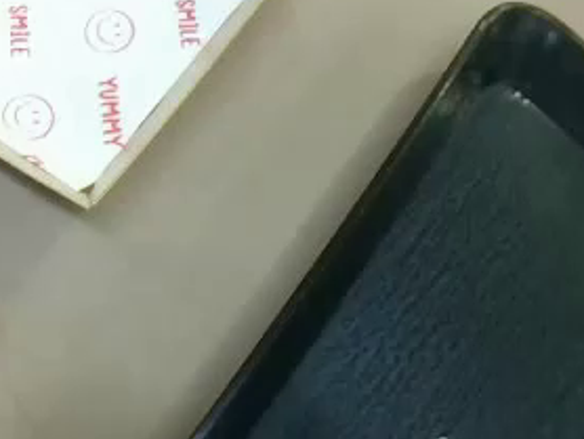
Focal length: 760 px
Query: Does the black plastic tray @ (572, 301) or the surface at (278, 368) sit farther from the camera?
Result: black plastic tray @ (572, 301)
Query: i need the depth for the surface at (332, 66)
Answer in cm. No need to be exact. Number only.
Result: 28
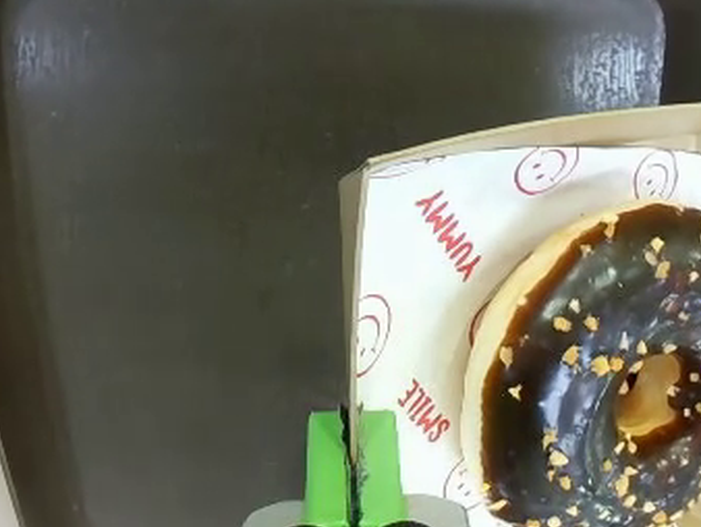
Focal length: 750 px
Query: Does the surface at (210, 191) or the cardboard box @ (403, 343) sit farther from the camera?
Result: surface at (210, 191)
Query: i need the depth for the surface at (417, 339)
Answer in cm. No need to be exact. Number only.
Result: 16
